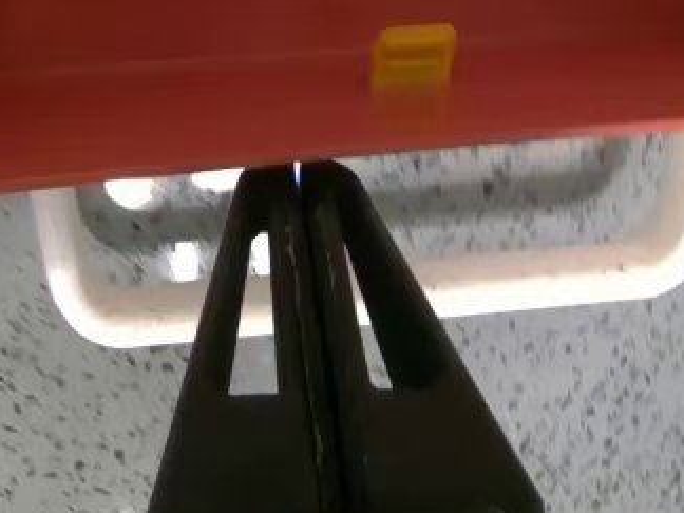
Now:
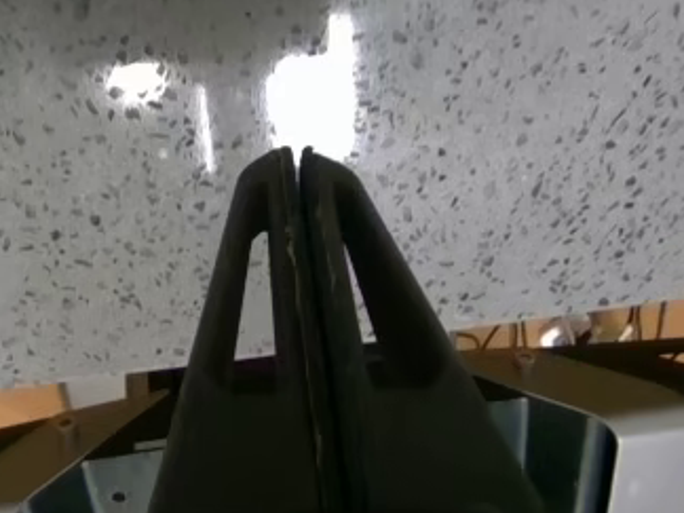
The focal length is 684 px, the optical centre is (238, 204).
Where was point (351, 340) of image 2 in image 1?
on the gripper
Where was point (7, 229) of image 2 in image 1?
[34, 457]
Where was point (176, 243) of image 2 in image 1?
hidden
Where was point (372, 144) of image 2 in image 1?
hidden
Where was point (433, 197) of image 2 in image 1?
hidden
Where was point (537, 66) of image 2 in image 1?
[529, 345]
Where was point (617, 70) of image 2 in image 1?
[598, 352]
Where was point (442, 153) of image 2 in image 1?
hidden
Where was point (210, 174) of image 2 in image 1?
hidden
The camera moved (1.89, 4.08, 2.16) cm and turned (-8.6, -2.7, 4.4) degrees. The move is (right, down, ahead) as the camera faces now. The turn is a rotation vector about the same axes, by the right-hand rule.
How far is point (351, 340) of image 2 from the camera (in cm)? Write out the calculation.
In image 1: it moves with the camera, so can't triangulate
Estimated depth: about 8.8 cm
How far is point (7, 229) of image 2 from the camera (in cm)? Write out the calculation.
In image 1: (34, 457)
Lens distortion: small
Without the rotation = (34, 457) rotated by (8.6, 2.7, -4.4) degrees = (92, 356)
Parallax in y = 356 - 229 = 127 px
Pixels from centre = 356 - 204 = 152 px
Depth = (focal length * move down - pixels from centre * move ahead) / parallax = (684 * 4.08 - 152 * 2.16) / 127 = (2790.72 - 328.32) / 127 = 2462.4 / 127 = 19.4 cm
